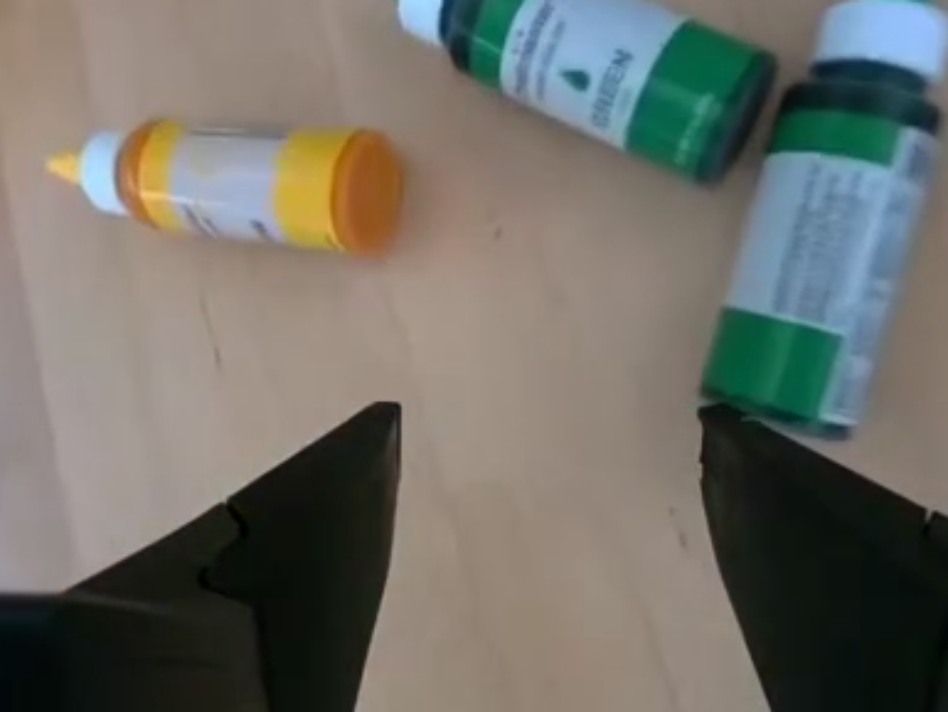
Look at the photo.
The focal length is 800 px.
If the hand sits mid-frame, which side of it, right or left, has less room to spare because of the yellow food-colouring bottle at x=304, y=186?
A. right B. left
B
After a pan to centre the yellow food-colouring bottle at x=304, y=186 that goes twice as far as needed, on which side of centre does the yellow food-colouring bottle at x=304, y=186 end up, right or left?
A. left B. right
B
